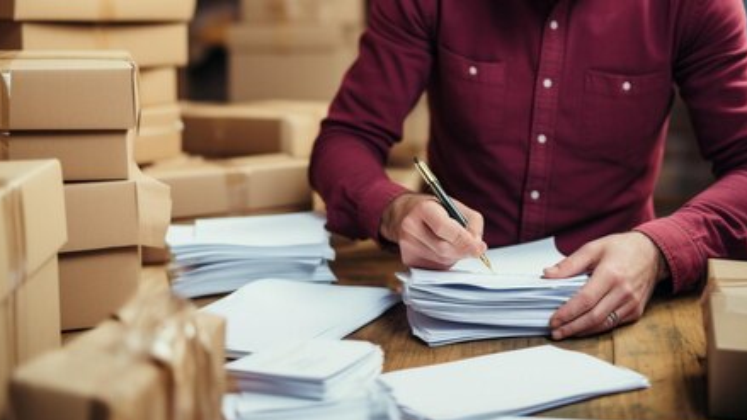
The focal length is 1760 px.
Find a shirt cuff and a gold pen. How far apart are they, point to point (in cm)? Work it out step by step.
Shirt cuff: pixel (676, 252), depth ≈ 201.3 cm
Gold pen: pixel (446, 201), depth ≈ 198.9 cm
Gap across the image ≈ 26.9 cm
Depth gap = 201.3 − 198.9 = 2.4 cm
Distance = √(gap across the image² + depth gap²) = √(26.9² + 2.4²) = 27.0 cm
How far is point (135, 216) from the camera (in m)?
1.861
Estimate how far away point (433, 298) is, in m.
1.870
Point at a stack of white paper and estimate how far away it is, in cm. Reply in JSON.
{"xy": [504, 386], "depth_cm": 168.9}
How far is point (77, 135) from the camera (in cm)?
181.7
